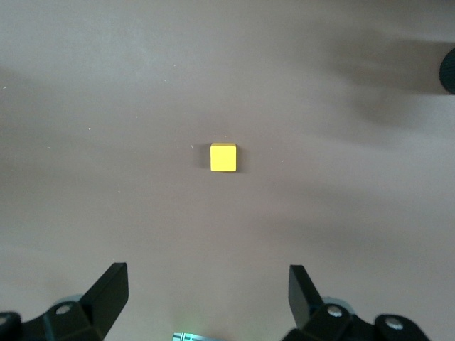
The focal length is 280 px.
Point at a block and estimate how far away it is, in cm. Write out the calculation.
Location: (223, 153)
Edges: (223, 143), (223, 171)
Apparent size = 171 - 143 = 28 px
Real size: about 5.5 cm
Distance = focal length * real size / apparent size = 280 * 5.5 / 28 = 55.0 cm
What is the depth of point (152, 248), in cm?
63.5
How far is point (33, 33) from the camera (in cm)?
53.6
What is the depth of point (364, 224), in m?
0.605
